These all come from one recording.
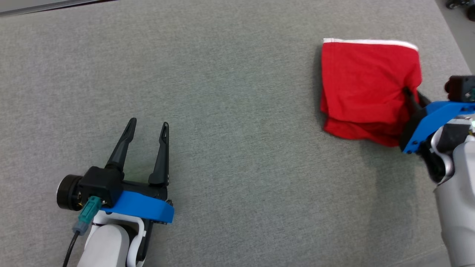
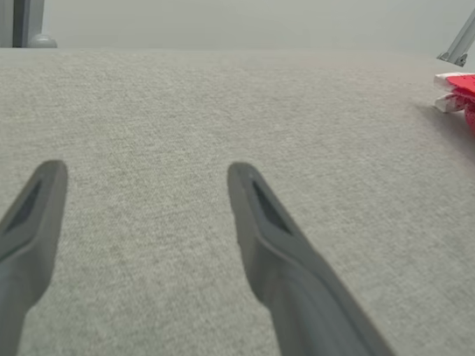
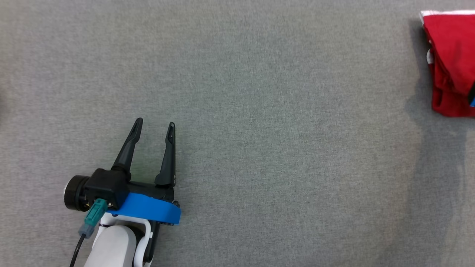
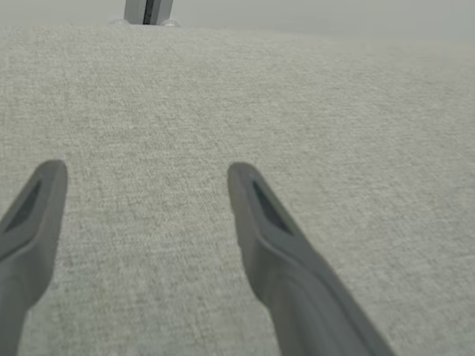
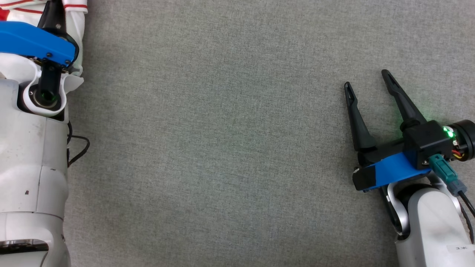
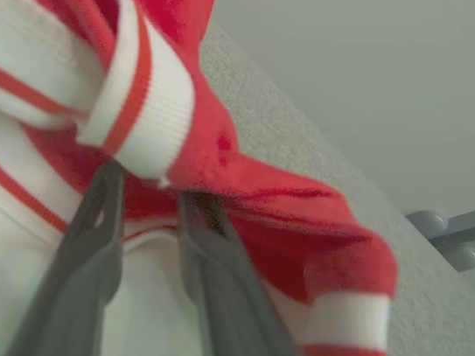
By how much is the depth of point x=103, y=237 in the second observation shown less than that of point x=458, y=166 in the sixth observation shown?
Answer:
37.7 cm
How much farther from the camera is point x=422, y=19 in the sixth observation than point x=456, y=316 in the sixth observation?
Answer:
about 16.3 cm
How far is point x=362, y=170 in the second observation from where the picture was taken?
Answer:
about 23.2 cm
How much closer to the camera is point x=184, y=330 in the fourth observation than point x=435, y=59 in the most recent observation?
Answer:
33.1 cm
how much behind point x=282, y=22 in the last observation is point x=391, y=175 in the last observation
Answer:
about 8.4 cm
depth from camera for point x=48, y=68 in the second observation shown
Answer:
about 23.2 cm
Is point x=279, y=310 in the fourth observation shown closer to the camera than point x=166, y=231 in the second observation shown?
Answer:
yes
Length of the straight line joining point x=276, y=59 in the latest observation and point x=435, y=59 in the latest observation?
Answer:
about 15.8 cm
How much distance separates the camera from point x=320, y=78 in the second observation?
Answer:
about 34.2 cm
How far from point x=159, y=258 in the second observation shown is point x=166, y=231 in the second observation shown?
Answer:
about 1.3 cm
